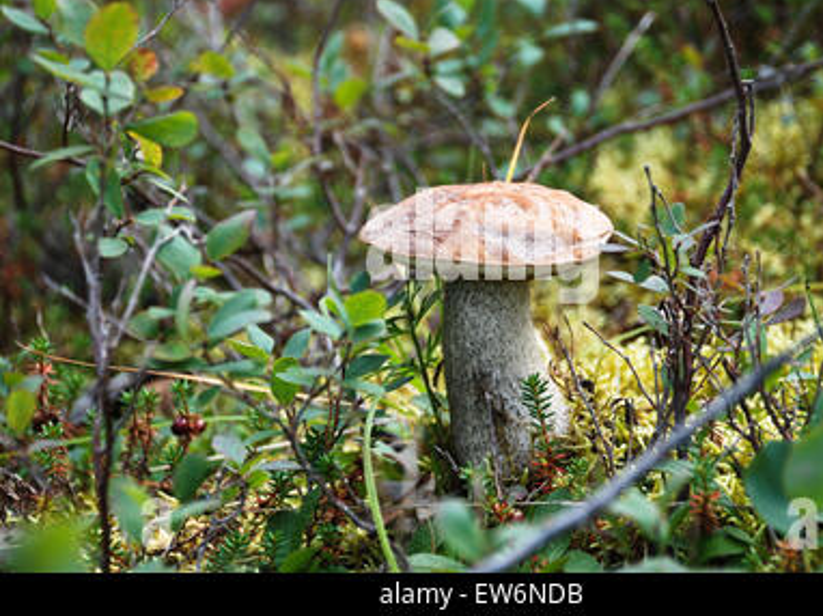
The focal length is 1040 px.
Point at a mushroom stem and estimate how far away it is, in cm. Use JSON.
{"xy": [492, 371], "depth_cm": 43.9}
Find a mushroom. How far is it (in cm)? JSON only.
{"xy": [490, 296], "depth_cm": 43.4}
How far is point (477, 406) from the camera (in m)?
0.44
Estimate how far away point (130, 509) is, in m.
0.34
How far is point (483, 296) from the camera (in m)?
0.43
